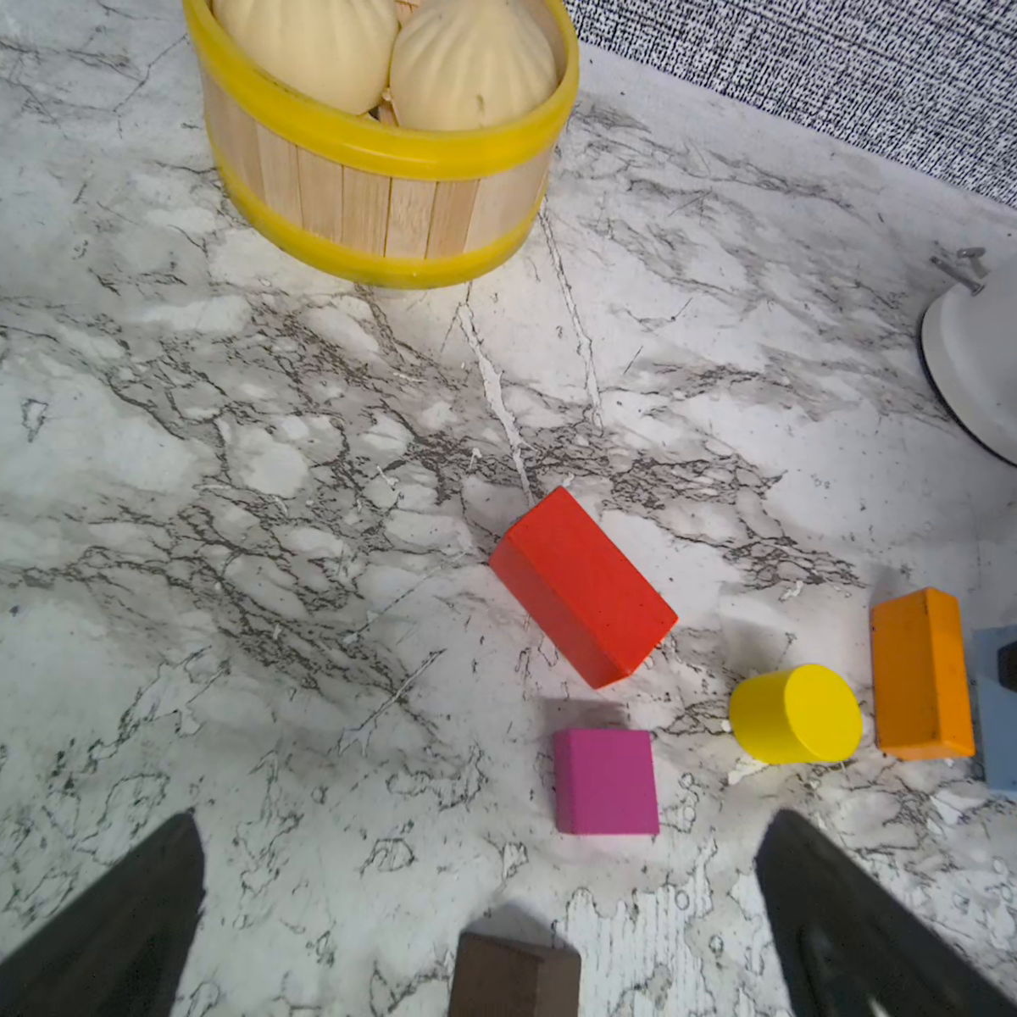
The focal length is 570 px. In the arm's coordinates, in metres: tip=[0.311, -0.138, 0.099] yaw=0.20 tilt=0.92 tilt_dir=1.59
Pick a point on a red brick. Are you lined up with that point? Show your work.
Red brick: at (592, 602)
Where the gripper would land if lowered vertically: (403, 829)
Gap right in the picture ≈ 0.057 m
Gap up in the picture ≈ 0.064 m
Picture right, in the arm's axes = (cos(yaw), sin(yaw)) = (cos(0.20), sin(0.20)) = (0.980, 0.199)
Picture up, in the arm's axes = (-sin(yaw), cos(yaw)) = (-0.199, 0.980)
Move = gap right × picture right + gap up × picture up = 0.057 × (0.980, 0.199) + 0.064 × (-0.199, 0.980) = (0.043, 0.074) m
Target = tip + move = (0.311, -0.138) + (0.043, 0.074) = (0.354, -0.064) m
Length of the move = √(0.043² + 0.074²) = 0.086 m
Lined up (within 0.02 m)? 0.086 ≥ 0.02, so no
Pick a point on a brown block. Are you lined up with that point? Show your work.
Brown block: at (514, 980)
Where the gripper would land if lowered vertically: (403, 829)
Gap right in the picture ≈ 0.031 m
Gap up in the picture ≈ -0.035 m
Picture right, in the arm's axes = (cos(yaw), sin(yaw)) = (cos(0.20), sin(0.20)) = (0.980, 0.199)
Picture up, in the arm's axes = (-sin(yaw), cos(yaw)) = (-0.199, 0.980)
Move = gap right × picture right + gap up × picture up = 0.031 × (0.980, 0.199) + (-0.035) × (-0.199, 0.980) = (0.037, -0.028) m
Target = tip + move = (0.311, -0.138) + (0.037, -0.028) = (0.348, -0.166) m
Length of the move = √(0.037² + (-0.028)²) = 0.046 m
Lined up (within 0.02 m)? 0.046 ≥ 0.02, so no
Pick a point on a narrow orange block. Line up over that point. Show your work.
Narrow orange block: at (920, 675)
Where the gripper would land if lowered vertically: (403, 829)
Gap right in the picture ≈ 0.191 m
Gap up in the picture ≈ 0.047 m
Picture right, in the arm's axes = (cos(yaw), sin(yaw)) = (cos(0.20), sin(0.20)) = (0.980, 0.199)
Picture up, in the arm's axes = (-sin(yaw), cos(yaw)) = (-0.199, 0.980)
Move = gap right × picture right + gap up × picture up = 0.191 × (0.980, 0.199) + 0.047 × (-0.199, 0.980) = (0.178, 0.084) m
Target = tip + move = (0.311, -0.138) + (0.178, 0.084) = (0.489, -0.054) m
Length of the move = √(0.178² + 0.084²) = 0.197 m
Already lined up (within 0.02 m)? 0.197 ≥ 0.02, so no
